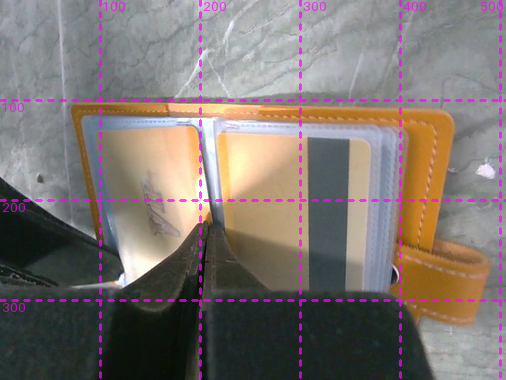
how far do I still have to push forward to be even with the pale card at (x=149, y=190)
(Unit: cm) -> About 1.8 cm along the axis.
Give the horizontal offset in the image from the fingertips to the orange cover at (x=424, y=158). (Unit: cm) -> About 6.7 cm right.
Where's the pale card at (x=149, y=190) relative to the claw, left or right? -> For the pale card at (x=149, y=190), it's left.
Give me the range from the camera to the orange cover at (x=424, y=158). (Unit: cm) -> Approximately 10.2 cm.
